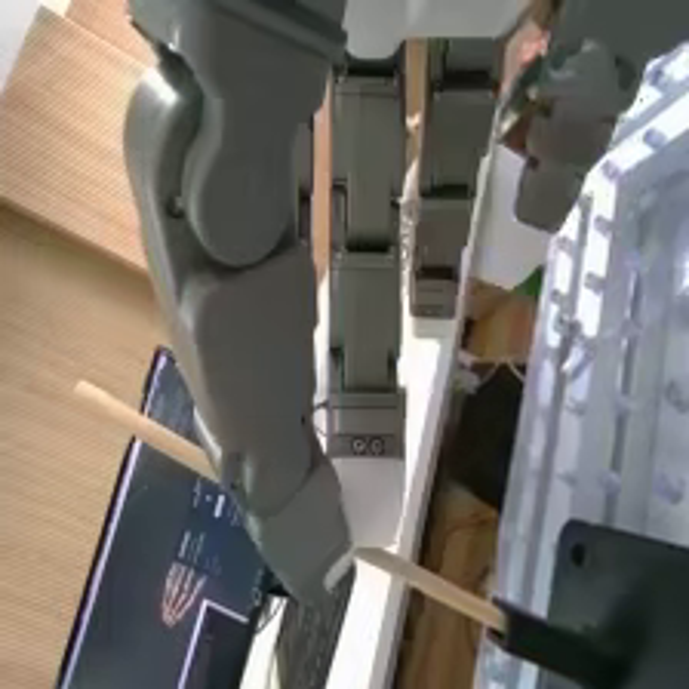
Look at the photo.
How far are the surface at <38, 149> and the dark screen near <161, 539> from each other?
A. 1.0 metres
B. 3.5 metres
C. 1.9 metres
C.
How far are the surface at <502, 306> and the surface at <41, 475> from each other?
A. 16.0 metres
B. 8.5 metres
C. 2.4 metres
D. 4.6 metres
C.
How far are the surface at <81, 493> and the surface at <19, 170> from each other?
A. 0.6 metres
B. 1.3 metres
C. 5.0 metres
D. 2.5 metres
B.
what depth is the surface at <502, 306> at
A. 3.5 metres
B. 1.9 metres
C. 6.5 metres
B.
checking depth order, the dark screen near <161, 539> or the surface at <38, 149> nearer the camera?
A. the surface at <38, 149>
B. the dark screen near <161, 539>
B.
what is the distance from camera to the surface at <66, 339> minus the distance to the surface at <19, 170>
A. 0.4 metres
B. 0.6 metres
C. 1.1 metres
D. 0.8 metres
A.
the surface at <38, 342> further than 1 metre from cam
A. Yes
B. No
A.
